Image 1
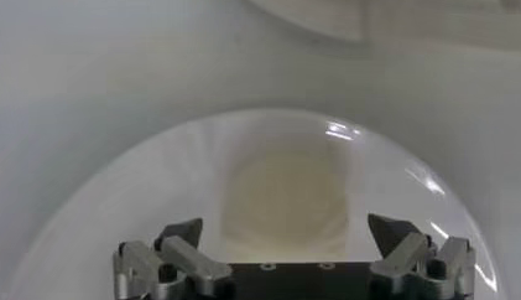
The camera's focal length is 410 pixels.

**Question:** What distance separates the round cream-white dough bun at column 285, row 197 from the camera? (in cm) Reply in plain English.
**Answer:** The depth of the round cream-white dough bun at column 285, row 197 is 25.7 cm.

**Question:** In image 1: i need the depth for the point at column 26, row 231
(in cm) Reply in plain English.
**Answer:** From the lens, the point at column 26, row 231 is about 24.6 cm away.

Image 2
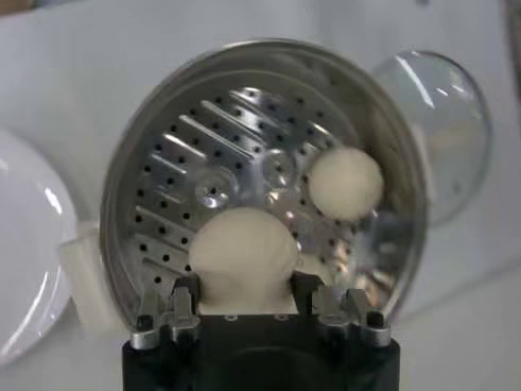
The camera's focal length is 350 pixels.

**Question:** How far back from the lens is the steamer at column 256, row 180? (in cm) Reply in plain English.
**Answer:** The range from the camera to the steamer at column 256, row 180 is 36.0 cm.

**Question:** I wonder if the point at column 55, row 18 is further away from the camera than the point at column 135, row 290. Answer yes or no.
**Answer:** yes

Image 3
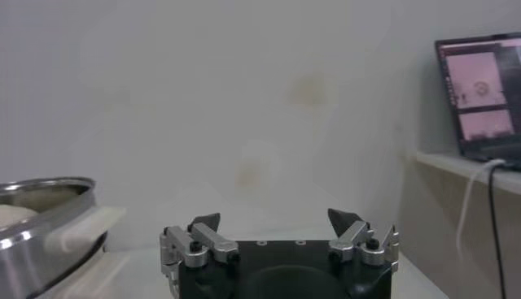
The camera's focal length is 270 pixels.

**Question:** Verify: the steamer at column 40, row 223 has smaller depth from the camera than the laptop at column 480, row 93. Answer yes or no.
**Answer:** yes

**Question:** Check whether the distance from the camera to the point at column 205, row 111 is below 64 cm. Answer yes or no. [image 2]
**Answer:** yes

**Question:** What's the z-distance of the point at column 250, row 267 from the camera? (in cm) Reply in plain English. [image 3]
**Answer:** The point at column 250, row 267 has a depth from the camera of 14.2 cm.

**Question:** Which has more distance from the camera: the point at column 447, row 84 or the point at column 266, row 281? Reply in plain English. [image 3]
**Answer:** Between the point at column 266, row 281 and the point at column 447, row 84, the more distant from the lens is the point at column 447, row 84.

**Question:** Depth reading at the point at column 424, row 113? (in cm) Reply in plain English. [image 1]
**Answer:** The estimated depth of the point at column 424, row 113 from the camera is 28.0 cm.

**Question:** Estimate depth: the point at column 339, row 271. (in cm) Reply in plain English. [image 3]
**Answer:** The distance from the camera to the point at column 339, row 271 is 14.0 cm.

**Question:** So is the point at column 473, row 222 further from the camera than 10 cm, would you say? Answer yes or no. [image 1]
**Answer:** yes

